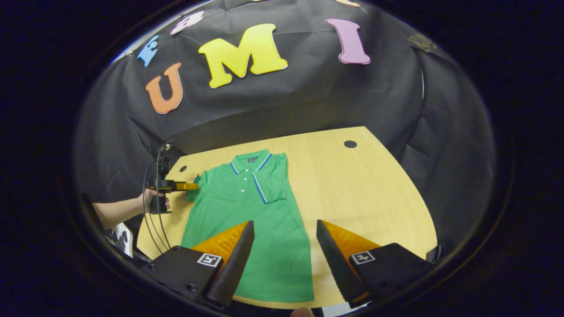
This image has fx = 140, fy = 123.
(1) Which one is closer up, point (267, 216) or point (254, 130)?
[A] point (267, 216)
[B] point (254, 130)
Solution: [A] point (267, 216)
(2) From the camera, how far is point (227, 197)?
[A] 43.5 cm
[B] 84.2 cm
Solution: [A] 43.5 cm
(3) How far away does point (176, 89) sit from the point where this was shot?
[A] 46.0 cm
[B] 76.7 cm
Solution: [A] 46.0 cm
(4) closer one? point (246, 90) / point (173, 173)
[A] point (173, 173)
[B] point (246, 90)
Solution: [B] point (246, 90)
(5) If you measured straight from point (246, 90) to point (360, 110) with a ruler, what would you get?
[A] 16.9 cm
[B] 29.2 cm
[C] 9.7 cm
[D] 50.7 cm
Solution: [D] 50.7 cm
